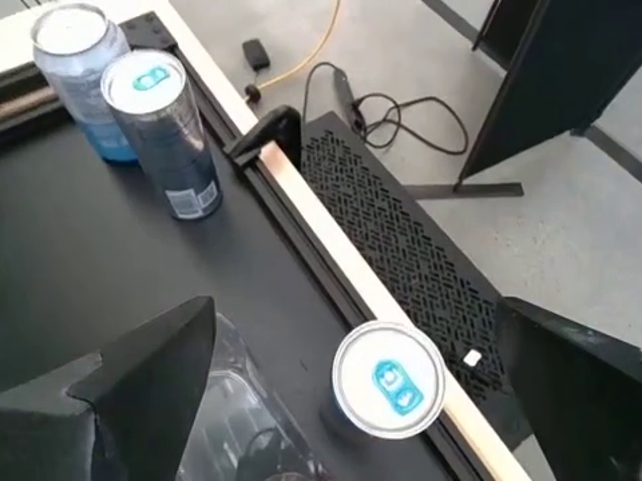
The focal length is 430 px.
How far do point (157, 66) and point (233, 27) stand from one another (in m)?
1.605

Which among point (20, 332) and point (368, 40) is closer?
point (20, 332)

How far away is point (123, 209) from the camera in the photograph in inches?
14.96

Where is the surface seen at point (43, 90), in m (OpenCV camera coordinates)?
(-0.281, -0.153, 0.432)

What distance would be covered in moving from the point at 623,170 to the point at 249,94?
4.175 feet

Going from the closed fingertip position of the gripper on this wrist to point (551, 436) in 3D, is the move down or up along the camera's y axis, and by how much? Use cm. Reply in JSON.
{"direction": "down", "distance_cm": 2.0}

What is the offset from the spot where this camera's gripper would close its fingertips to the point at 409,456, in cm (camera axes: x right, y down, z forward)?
(5.1, 12.7, 18.2)

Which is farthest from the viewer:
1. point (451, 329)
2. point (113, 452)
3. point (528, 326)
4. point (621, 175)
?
point (621, 175)

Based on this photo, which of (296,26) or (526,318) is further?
(296,26)

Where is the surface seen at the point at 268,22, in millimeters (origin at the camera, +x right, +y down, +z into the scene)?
(-208, -861, 1702)

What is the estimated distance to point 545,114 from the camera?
1.237 meters

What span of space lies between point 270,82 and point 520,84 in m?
0.862

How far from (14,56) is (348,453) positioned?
0.511 metres

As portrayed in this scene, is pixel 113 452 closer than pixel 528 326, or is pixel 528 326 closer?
pixel 113 452

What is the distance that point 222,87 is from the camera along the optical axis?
42.8 centimetres

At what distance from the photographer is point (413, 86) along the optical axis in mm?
1567

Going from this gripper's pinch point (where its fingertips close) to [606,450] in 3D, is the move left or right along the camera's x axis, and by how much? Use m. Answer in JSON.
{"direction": "right", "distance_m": 0.038}

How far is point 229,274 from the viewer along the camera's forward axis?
35.4 centimetres

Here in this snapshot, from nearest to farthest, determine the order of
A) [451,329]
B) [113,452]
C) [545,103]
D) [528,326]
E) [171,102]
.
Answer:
[113,452], [528,326], [171,102], [451,329], [545,103]

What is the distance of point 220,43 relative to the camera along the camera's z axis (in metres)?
1.643

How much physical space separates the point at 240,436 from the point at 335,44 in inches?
63.98

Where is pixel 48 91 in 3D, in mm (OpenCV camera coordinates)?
(-273, -150, 429)

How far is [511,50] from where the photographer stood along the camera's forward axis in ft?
5.139

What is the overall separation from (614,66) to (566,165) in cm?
33.6

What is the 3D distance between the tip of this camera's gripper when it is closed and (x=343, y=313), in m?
0.220

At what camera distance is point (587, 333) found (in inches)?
3.28

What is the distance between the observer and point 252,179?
0.378 m
